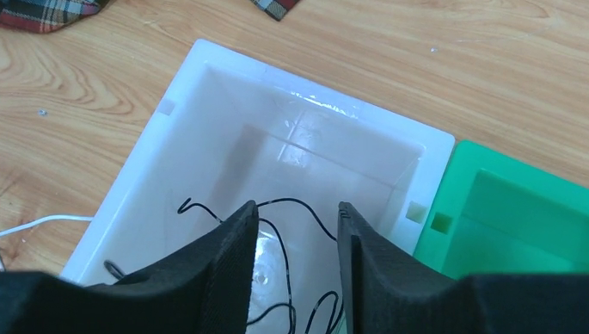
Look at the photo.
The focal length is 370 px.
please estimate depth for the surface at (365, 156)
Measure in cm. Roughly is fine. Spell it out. Eighteen centimetres.
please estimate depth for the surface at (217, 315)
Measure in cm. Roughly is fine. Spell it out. Eight centimetres.
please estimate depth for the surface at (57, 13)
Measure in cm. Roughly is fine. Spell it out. Twenty-six centimetres.
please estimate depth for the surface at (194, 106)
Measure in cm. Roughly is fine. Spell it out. Seventeen centimetres.
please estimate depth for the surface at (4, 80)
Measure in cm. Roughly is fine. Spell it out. Twenty-seven centimetres.
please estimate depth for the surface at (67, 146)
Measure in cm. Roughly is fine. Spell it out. Twenty-five centimetres.
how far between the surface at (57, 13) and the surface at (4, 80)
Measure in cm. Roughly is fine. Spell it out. Six centimetres.
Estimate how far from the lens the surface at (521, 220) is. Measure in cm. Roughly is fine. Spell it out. Seventeen centimetres.
